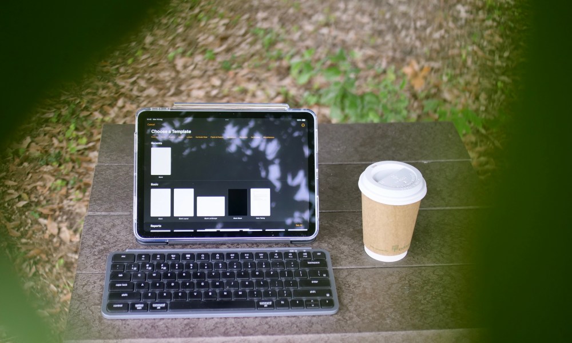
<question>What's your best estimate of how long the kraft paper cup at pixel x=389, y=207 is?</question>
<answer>about 5 in</answer>
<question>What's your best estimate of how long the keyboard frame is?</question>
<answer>about 12 in</answer>
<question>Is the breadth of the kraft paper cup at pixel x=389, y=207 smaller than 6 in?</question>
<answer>yes</answer>
